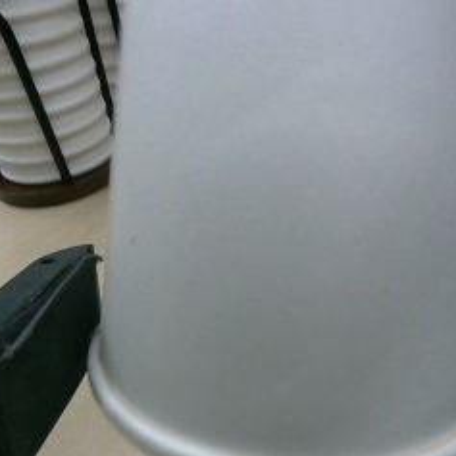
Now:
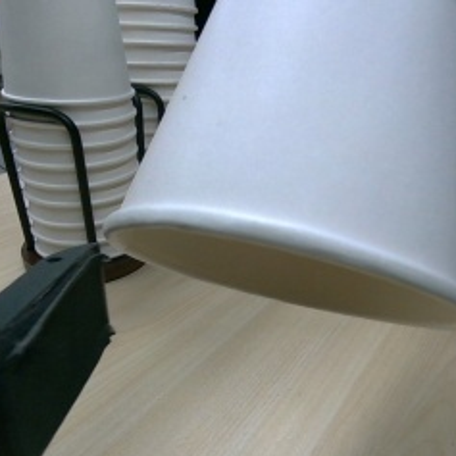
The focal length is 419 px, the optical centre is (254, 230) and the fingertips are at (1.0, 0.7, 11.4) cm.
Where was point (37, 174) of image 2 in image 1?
out of view
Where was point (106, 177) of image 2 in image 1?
[57, 80]
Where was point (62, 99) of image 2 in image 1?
out of view
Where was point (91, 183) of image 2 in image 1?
[40, 88]
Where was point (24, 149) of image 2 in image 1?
out of view
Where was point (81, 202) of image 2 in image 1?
[34, 113]
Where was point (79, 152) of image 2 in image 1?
[17, 51]
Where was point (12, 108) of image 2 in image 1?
out of view
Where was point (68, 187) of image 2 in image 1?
[14, 96]
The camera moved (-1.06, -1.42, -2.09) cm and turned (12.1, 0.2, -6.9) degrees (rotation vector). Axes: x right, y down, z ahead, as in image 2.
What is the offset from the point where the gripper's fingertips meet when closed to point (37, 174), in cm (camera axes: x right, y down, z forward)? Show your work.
Same point in image 1: out of view, so can't triangulate
Depth by eye ≈ 28.2 cm
Right of the camera = (x - centre x) · depth / focal length = (37 - 254) · 28.2 / 419 = -14.6 cm
Down from the camera = (y - centre y) · depth / focal length = (174 - 230) · 28.2 / 419 = -3.8 cm
Offset = (right, down, depth) - fingertips = (-14.6, -3.8, 28.2) - (1.0, 0.7, 11.4) = (-15.6, -4.5, 16.8) cm
Would closing now pinch that exact spot? no
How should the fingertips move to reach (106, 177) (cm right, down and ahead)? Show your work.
Same point in image 1: (57, 80)
Lens distortion: small
Corrected for the turn = (57, 80) rotated by (-12.1, -0.2, 6.9) degrees = (79, 153)
Parallax in x = 79 - 106 = -27 px
Pixels from centre = 79 - 254 = -175 px
Depth = (focal length · move right - pixels from centre · move ahead) / parallax = (419 · (-1.06) - (-175) · (-2.09)) / (-27) = (-444.14 - 365.75) / (-27) = -809.89 / (-27) = 30.0 cm
Right of the camera = (x - centre x) · depth / focal length = (106 - 254) · 30.0 / 419 = -10.6 cm
Down from the camera = (y - centre y) · depth / focal length = (177 - 230) · 30.0 / 419 = -3.8 cm
Offset = (right, down, depth) - fingertips = (-10.6, -3.8, 30.0) - (1.0, 0.7, 11.4) = (-11.6, -4.5, 18.6) cm
Would closing now pinch that exact spot? no
